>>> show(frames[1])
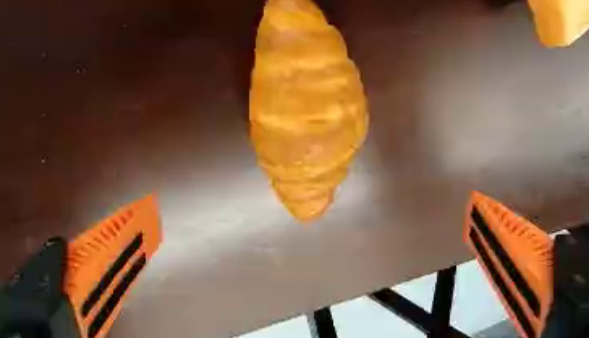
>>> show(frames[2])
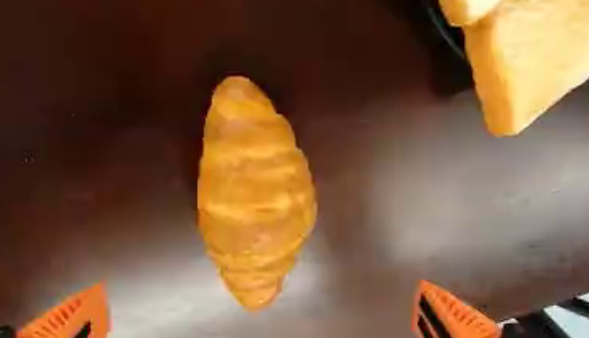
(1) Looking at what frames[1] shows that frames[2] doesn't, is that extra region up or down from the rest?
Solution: down
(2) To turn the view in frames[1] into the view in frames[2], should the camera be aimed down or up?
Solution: up
